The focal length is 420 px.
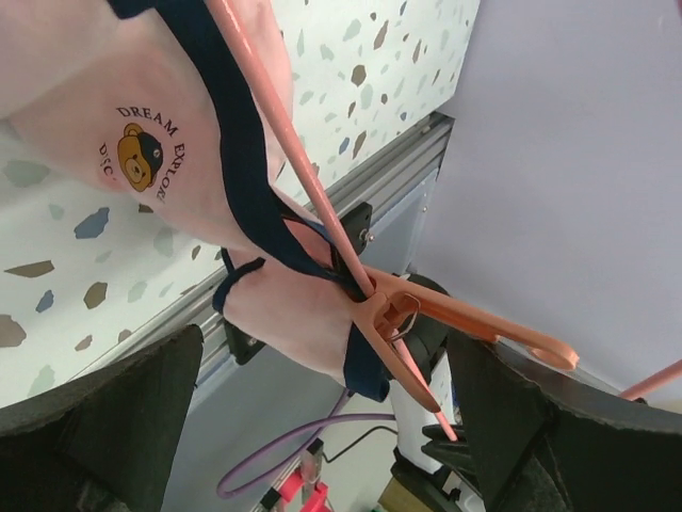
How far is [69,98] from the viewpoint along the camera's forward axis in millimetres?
142

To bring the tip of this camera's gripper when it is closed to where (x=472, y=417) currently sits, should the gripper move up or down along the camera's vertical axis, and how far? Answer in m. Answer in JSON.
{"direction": "down", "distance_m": 0.022}

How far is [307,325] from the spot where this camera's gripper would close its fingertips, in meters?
0.030

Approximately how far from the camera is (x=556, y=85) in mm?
455

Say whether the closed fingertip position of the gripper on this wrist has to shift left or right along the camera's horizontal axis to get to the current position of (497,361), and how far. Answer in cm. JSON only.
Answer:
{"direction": "right", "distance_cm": 4.5}

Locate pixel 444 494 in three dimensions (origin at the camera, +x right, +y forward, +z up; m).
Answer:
(0.114, 0.485, -0.276)

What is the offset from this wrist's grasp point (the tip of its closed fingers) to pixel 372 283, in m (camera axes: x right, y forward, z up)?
(0.017, 0.004, 0.016)

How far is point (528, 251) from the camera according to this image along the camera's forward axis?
593 millimetres

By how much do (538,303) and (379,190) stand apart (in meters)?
0.336

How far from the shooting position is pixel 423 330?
12.90 inches

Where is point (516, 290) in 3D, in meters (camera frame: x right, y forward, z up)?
(0.261, 0.642, -0.048)

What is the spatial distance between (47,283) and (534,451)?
0.207 meters

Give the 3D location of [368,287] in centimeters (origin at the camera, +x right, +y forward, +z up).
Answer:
(0.7, 14.8, -1.0)

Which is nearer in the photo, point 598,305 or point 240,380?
point 240,380

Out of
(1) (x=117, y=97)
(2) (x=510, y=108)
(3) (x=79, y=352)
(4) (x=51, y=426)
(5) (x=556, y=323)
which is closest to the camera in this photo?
(4) (x=51, y=426)

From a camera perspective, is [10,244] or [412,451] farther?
[412,451]

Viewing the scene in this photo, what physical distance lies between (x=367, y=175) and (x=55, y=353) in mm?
313

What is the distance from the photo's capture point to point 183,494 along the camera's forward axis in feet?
1.377

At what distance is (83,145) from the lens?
5.97 inches

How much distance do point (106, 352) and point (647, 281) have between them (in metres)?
0.585

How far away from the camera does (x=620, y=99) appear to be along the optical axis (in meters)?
0.428

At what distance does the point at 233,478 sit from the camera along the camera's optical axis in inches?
20.27

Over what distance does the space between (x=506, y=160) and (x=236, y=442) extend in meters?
0.478

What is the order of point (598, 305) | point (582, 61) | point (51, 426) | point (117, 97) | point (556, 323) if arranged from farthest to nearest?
point (556, 323)
point (598, 305)
point (582, 61)
point (117, 97)
point (51, 426)

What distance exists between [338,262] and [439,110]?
0.465 m

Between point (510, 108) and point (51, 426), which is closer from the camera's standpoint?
point (51, 426)

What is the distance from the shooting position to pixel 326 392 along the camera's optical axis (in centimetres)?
69.7
